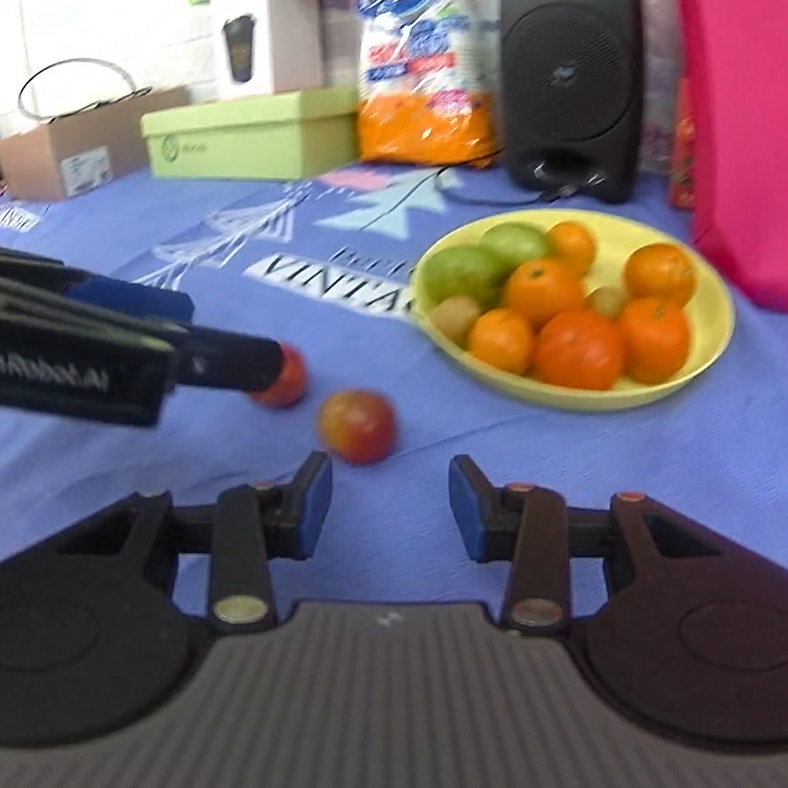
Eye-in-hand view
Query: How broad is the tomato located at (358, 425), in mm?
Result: around 31 mm
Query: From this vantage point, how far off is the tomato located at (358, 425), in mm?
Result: around 187 mm
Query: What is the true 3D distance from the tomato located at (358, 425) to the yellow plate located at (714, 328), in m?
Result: around 0.193 m
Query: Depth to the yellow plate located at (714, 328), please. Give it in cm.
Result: around 22.7 cm
